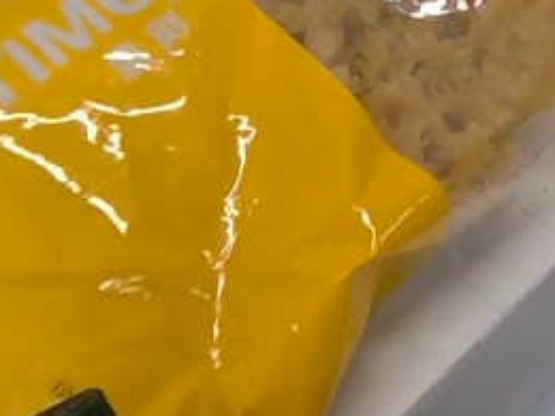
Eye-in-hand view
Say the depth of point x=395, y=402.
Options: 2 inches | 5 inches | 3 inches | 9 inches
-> 9 inches
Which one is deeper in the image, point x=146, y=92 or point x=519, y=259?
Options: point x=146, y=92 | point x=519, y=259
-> point x=519, y=259
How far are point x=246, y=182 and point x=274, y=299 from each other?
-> 1 inch
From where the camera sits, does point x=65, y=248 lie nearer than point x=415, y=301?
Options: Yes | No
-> Yes
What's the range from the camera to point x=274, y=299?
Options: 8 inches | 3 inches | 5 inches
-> 8 inches
